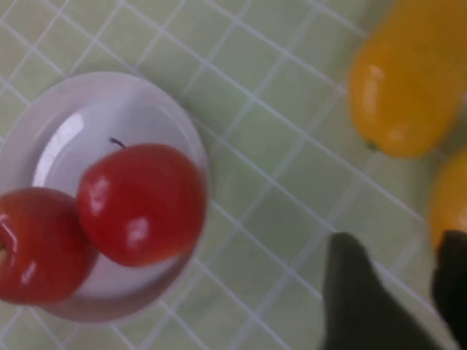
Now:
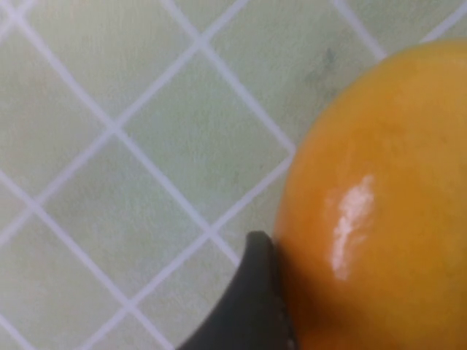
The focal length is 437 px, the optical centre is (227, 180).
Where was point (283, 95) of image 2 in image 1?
[400, 186]
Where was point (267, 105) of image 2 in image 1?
[392, 192]
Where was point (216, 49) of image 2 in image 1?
[360, 169]
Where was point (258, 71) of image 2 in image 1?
[384, 176]
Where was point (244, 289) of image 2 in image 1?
on the gripper
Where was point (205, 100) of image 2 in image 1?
[359, 194]
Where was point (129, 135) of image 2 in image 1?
[322, 218]
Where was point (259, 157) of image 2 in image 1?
[394, 219]
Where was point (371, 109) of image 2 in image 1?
[444, 183]
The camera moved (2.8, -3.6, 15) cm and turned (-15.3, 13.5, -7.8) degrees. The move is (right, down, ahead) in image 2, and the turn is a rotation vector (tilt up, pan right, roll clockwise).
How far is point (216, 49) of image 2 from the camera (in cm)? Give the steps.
Match in image 1: (360, 169)
Lens distortion: small
Without the rotation = (360, 169) rotated by (15.3, -13.5, 7.8) degrees = (264, 63)
Disparity in x = 264 - 216 = 48 px
Pixels from centre = 264 - 227 = 37 px
Depth = (focal length * move right - pixels from centre * move ahead) / disparity = (437 * 2.8 - 37 * 15) / 48 = (1223.6 - 555) / 48 = 668.6 / 48 = 13.9 cm
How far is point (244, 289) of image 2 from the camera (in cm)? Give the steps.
Match in image 1: it moves with the camera, so can't triangulate
Depth ~ 8.5 cm
